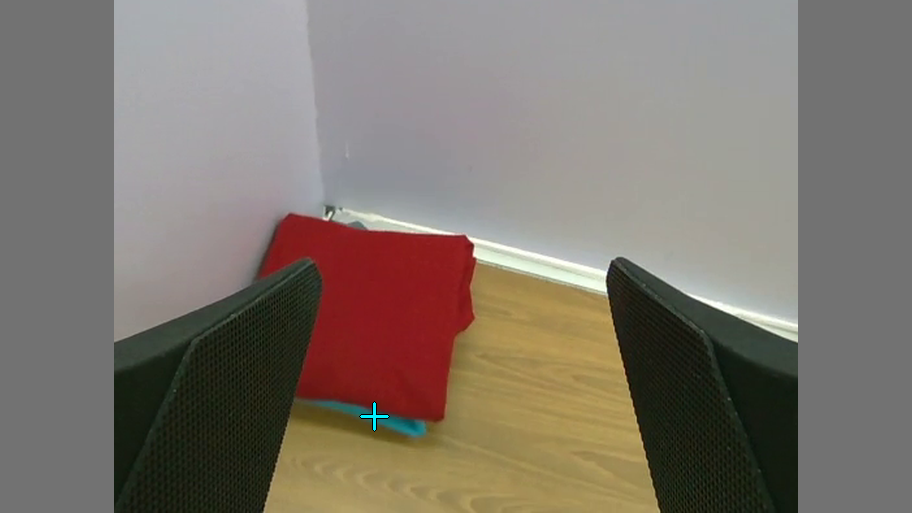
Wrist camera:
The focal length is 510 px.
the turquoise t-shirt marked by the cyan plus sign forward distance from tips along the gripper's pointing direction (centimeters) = 8.3
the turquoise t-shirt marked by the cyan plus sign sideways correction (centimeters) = left: 10.6
